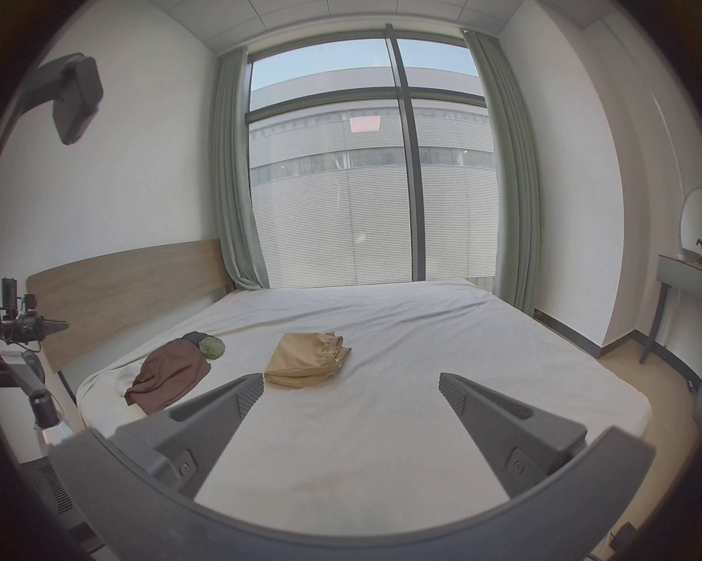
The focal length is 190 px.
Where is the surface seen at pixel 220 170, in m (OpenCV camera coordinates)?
(-1.055, -0.905, 1.221)

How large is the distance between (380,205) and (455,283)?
85.0 centimetres

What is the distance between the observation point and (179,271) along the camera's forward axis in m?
0.993

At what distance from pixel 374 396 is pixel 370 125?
1.819 m

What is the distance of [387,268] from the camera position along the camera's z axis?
1.589m

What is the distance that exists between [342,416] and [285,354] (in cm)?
28.1

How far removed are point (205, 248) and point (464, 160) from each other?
7.072ft

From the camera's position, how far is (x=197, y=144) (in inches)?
43.00

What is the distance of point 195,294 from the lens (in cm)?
111.2

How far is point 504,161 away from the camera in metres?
1.047

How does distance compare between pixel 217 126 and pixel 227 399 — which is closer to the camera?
pixel 227 399

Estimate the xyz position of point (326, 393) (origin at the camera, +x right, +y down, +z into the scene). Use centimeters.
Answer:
(-6.4, 29.9, 45.9)

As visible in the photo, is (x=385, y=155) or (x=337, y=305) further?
(x=385, y=155)

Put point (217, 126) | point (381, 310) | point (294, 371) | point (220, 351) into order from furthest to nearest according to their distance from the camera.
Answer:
point (217, 126) → point (381, 310) → point (220, 351) → point (294, 371)

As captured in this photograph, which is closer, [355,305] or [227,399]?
[227,399]

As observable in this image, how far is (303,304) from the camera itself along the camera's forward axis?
3.717 ft

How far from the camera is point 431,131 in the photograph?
1.201 metres

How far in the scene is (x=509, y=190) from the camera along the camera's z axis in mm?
1092

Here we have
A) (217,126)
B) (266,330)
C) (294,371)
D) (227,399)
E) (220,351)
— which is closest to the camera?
(227,399)

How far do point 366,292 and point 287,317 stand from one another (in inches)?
22.23

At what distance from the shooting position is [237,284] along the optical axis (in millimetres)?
1527

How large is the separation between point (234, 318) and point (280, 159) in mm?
1342

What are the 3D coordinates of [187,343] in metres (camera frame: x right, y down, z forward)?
(-0.668, 0.256, 0.610)
